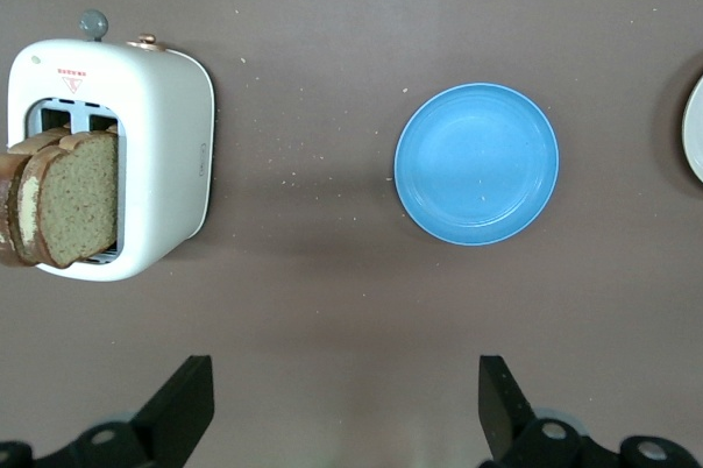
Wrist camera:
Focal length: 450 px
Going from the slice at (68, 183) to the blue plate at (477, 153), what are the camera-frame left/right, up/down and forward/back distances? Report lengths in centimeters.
Right: 37.5 centimeters, up: 4.2 centimeters, forward: 19.6 centimeters
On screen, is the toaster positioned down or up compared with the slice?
Up
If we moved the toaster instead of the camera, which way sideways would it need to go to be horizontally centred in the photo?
Right
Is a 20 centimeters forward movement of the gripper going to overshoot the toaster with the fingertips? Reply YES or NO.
NO
